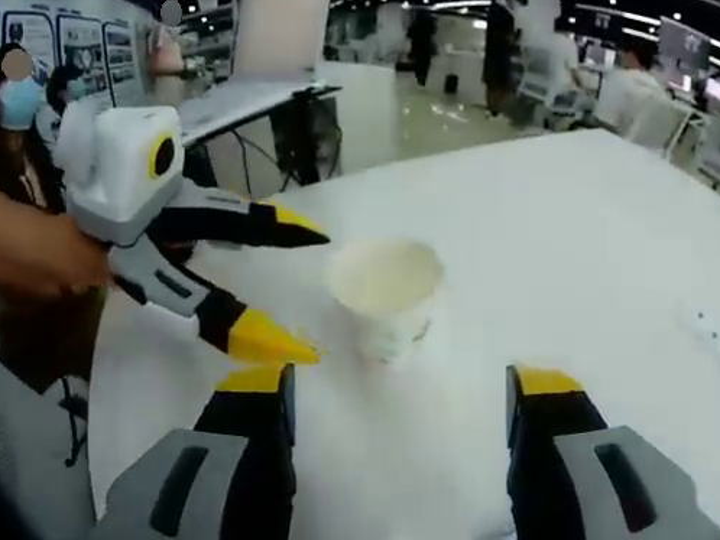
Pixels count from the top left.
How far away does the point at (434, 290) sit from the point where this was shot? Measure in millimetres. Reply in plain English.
The point at (434, 290) has a depth from the camera of 166 millimetres.
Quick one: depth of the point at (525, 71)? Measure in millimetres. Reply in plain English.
Seen from the camera, the point at (525, 71) lies at a depth of 2037 millimetres.
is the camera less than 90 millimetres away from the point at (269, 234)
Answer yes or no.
No.
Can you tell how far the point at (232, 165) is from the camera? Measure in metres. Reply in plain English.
Looking through the camera, the point at (232, 165) is about 0.824 metres away.
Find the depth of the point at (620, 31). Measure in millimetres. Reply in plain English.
From the lens, the point at (620, 31) is about 1368 millimetres away.
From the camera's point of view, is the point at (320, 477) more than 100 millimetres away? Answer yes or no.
Yes.
